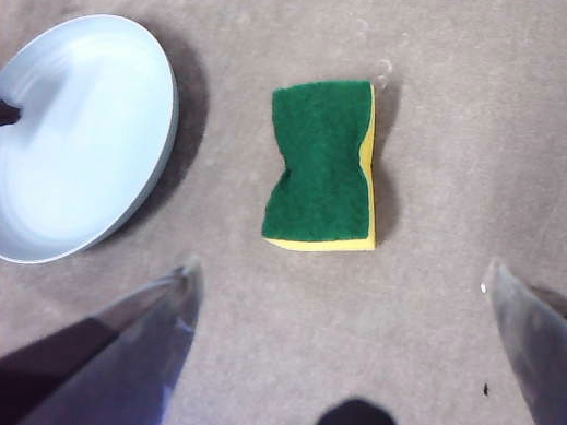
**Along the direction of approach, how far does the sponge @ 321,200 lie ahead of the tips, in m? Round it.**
Around 0.15 m forward.

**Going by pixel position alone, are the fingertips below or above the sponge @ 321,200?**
The fingertips appear below the sponge @ 321,200 in the photo.

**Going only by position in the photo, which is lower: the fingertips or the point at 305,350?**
The point at 305,350 is lower in the photo.

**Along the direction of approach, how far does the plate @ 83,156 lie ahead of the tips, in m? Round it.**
Around 0.25 m forward.

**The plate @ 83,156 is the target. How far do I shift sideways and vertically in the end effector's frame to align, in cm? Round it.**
The gripper should go 21 cm left and 5 cm down.

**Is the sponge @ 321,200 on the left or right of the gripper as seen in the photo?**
Pretty sure it's left.

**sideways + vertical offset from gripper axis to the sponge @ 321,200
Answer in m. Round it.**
It's 0.02 m left and 0.04 m down.

